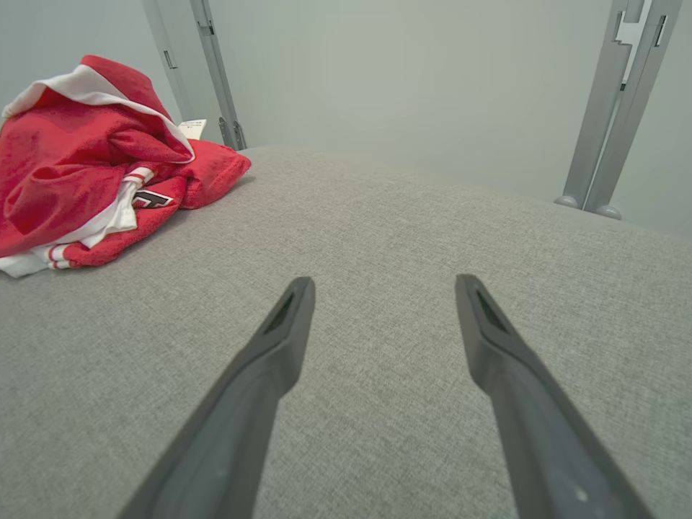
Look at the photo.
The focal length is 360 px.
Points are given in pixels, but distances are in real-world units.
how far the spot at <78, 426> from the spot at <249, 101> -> About 102.7 centimetres
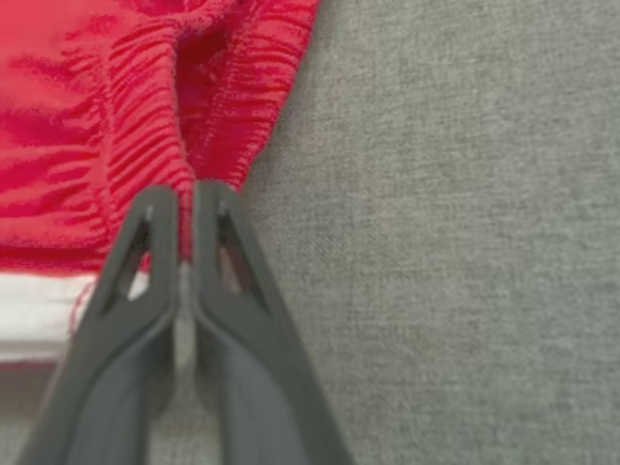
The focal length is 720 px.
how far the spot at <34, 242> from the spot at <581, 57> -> About 12.5 centimetres
